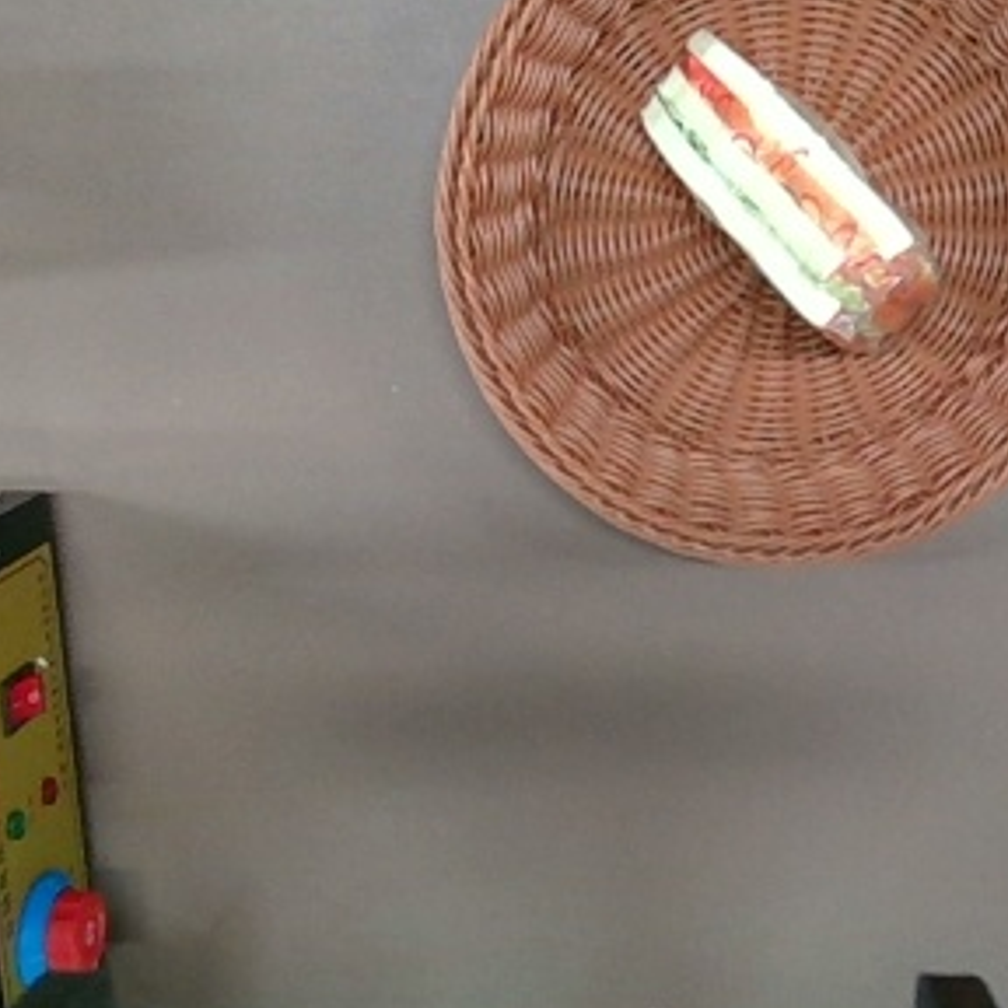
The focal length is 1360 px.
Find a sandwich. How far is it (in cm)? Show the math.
Location: (782, 194)
Edges: (732, 238), (834, 147)
Apparent span = √((834 − 732)² + (238 − 147)²) = 137 px
Actual span ≈ 5.1 cm
Depth = focal length × actual span / apparent span = 1360 × 5.1 / 137 = 50.6 cm
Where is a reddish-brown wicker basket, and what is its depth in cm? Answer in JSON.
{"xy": [586, 372], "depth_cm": 62.3}
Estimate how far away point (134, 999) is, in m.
0.736
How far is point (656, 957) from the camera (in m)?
0.719
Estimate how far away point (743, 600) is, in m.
0.664
